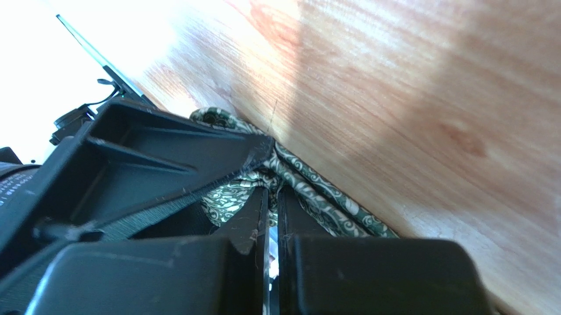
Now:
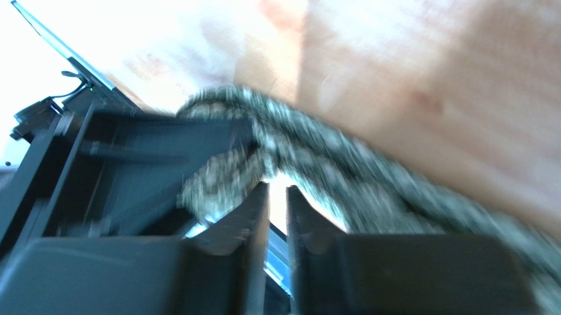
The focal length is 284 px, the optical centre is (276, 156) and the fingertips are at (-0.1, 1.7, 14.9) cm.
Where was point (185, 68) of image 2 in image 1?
[194, 80]
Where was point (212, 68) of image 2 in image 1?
[217, 81]
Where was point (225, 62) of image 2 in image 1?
[228, 76]
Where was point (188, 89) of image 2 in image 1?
[200, 102]
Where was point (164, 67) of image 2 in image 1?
[177, 78]
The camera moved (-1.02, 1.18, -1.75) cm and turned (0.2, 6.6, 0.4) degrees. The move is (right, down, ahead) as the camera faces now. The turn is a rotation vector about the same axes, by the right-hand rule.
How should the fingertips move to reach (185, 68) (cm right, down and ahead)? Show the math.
Same point in image 1: (194, 80)
Lens distortion: small
Corrected for the turn = (194, 80) rotated by (-0.2, -6.6, -0.4) degrees = (157, 79)
Parallax in x = 157 − 185 = -28 px
Pixels from centre = 157 − 276 = -119 px
Depth = (focal length × move right − pixels from centre × move ahead) ÷ parallax = (284 × (-1.02) − (-119) × (-1.75)) ÷ (-28) = (-289.68 − 208.25) ÷ (-28) = -497.93 ÷ (-28) = 17.8 cm
Right of the camera = (x − centre x) × depth ÷ focal length = (185 − 276) × 17.8 ÷ 284 = -5.7 cm
Down from the camera = (y − centre y) × depth ÷ focal length = (68 − 156) × 17.8 ÷ 284 = -5.5 cm
Offset = (right, down, depth) − fingertips = (-5.7, -5.5, 17.8) − (-0.1, 1.7, 14.9) = (-5.6, -7.2, 2.9) cm
Between the fingers? no
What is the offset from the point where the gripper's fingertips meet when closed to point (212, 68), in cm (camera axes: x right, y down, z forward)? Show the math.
Same point in image 1: (217, 81)
Lens distortion: small
Corrected for the turn = (217, 81) rotated by (-0.2, -6.6, -0.4) degrees = (181, 80)
Parallax in x = 181 − 212 = -31 px
Pixels from centre = 181 − 276 = -95 px
Depth = (focal length × move right − pixels from centre × move ahead) ÷ parallax = (284 × (-1.02) − (-95) × (-1.75)) ÷ (-31) = (-289.68 − 166.25) ÷ (-31) = -455.93 ÷ (-31) = 14.7 cm
Right of the camera = (x − centre x) × depth ÷ focal length = (212 − 276) × 14.7 ÷ 284 = -3.3 cm
Down from the camera = (y − centre y) × depth ÷ focal length = (68 − 156) × 14.7 ÷ 284 = -4.6 cm
Offset = (right, down, depth) − fingertips = (-3.3, -4.6, 14.7) − (-0.1, 1.7, 14.9) = (-3.2, -6.3, -0.2) cm
Between the fingers? no
